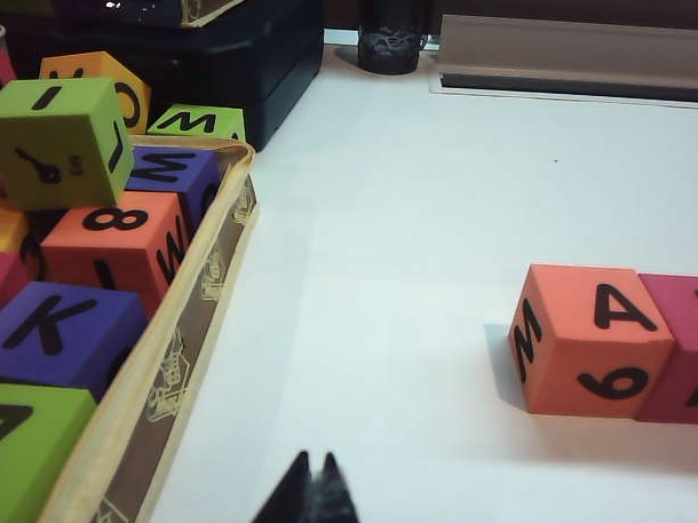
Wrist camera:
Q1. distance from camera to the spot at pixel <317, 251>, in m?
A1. 0.349 meters

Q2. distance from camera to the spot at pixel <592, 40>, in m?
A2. 0.639 meters

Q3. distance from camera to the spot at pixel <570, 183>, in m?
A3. 0.431 meters

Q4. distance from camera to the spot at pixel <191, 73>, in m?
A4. 0.393 meters

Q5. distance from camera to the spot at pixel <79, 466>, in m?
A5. 0.163 meters

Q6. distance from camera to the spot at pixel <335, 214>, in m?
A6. 0.386 meters

